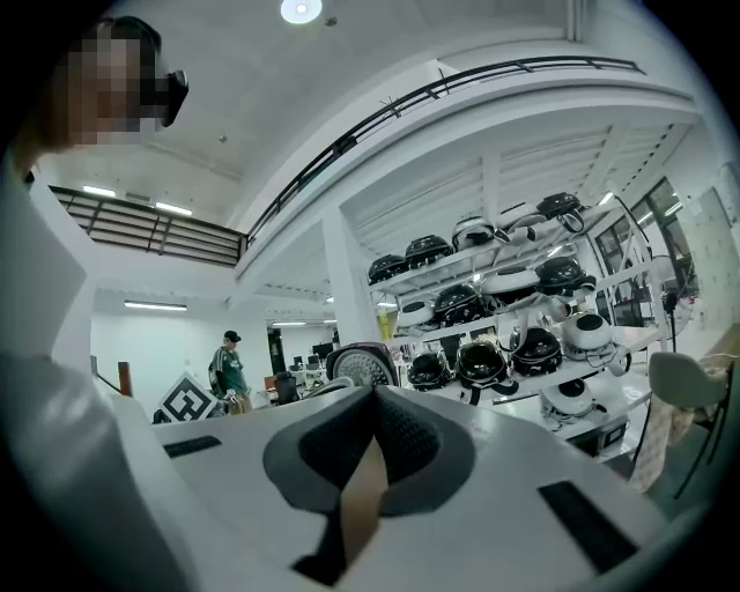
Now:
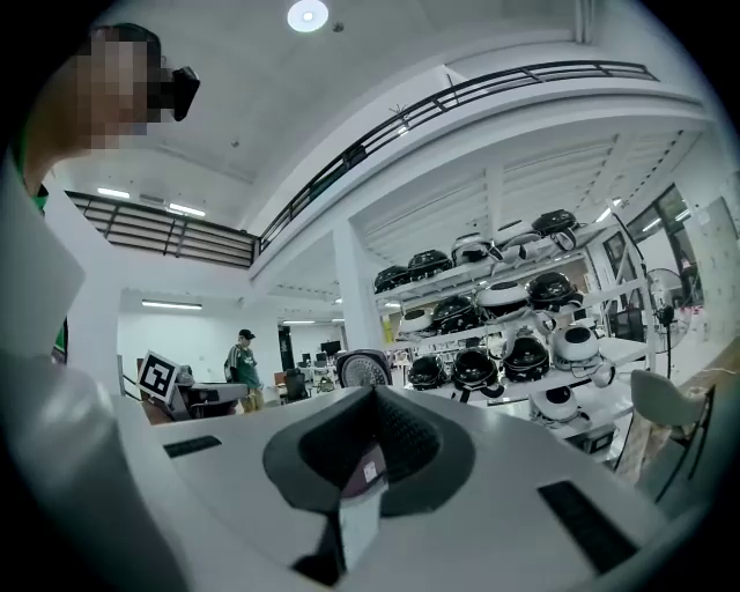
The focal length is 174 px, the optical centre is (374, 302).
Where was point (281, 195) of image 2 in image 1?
[269, 192]
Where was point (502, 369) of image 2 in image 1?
[511, 363]
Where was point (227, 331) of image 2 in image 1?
[212, 333]
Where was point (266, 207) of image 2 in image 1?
[254, 204]
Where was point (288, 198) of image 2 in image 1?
[276, 192]
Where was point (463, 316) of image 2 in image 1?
[469, 305]
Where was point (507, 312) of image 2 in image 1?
[518, 299]
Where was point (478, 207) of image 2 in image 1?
[473, 199]
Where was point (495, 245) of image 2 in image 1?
[499, 228]
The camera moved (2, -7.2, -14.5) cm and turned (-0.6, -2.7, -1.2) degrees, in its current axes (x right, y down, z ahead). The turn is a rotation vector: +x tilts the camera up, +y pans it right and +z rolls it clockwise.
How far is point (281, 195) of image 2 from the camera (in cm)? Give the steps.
In image 1: (269, 192)
Lens distortion: too large to triangulate
Estimated depth ~ 363.5 cm
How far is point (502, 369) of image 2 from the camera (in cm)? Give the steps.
In image 1: (511, 363)
Lens distortion: too large to triangulate
Estimated depth ~ 115.1 cm
